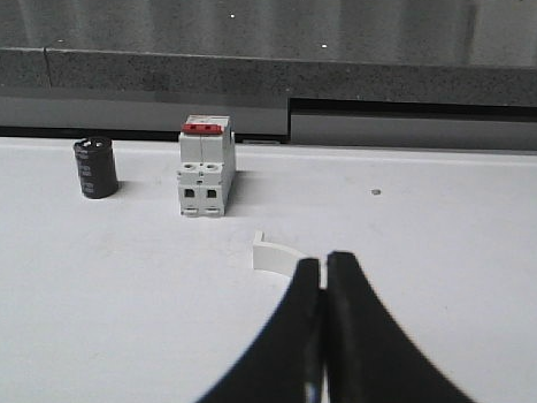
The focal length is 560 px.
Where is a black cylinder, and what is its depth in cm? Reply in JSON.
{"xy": [93, 151], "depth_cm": 47.1}
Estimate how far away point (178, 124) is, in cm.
58.7
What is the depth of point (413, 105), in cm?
58.6
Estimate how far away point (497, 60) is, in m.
0.554
